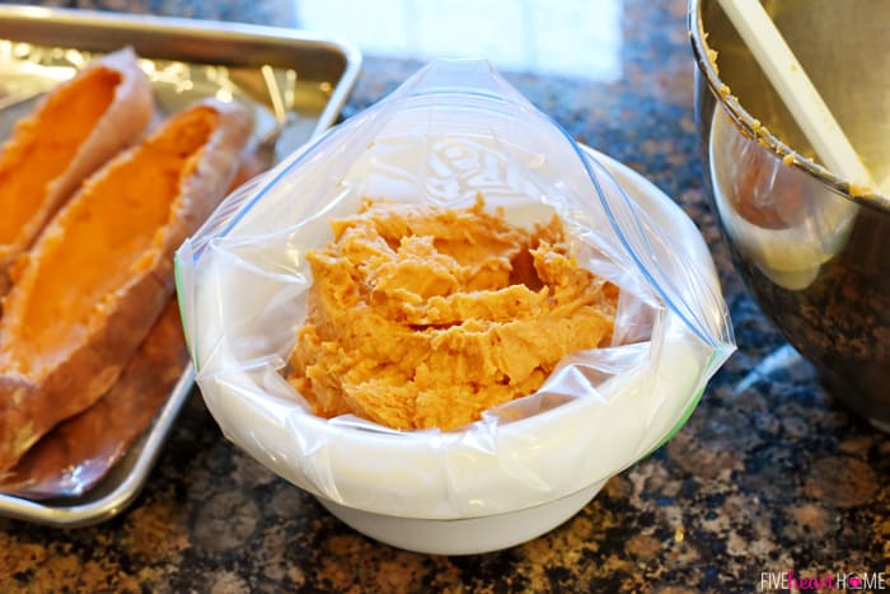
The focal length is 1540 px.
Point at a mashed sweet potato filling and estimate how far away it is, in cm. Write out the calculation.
Location: (440, 316)
Endpoints: (298, 338), (616, 288)
Size in the image = √((616 - 298)² + (338 - 288)²) = 322 px
Actual size ≈ 11.9 cm
Distance from the camera = focal length · actual size / size in the image = 1540 · 11.9 / 322 = 56.9 cm
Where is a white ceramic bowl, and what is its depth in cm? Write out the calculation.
Location: (450, 462)
Endpoints: (225, 431), (694, 405)
Size in the image = √((694 - 225)² + (431 - 405)²) = 470 px
Actual size ≈ 16.3 cm
Distance from the camera = focal length · actual size / size in the image = 1540 · 16.3 / 470 = 53.4 cm
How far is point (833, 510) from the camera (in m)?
0.612
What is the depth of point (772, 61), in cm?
58.1
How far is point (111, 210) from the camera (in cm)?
74.2
